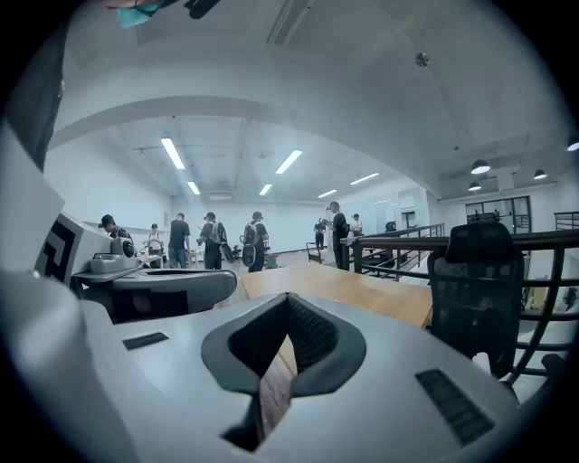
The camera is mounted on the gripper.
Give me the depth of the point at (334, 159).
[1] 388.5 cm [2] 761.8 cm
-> 1
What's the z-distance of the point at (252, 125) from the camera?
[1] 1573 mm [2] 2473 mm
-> 2
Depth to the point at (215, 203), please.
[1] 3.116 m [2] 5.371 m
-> 2
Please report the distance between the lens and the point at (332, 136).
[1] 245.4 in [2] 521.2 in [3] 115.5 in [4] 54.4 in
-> 4
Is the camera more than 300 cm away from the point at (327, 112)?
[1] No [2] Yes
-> 1
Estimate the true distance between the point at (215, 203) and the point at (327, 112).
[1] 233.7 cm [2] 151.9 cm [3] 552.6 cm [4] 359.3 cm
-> 3
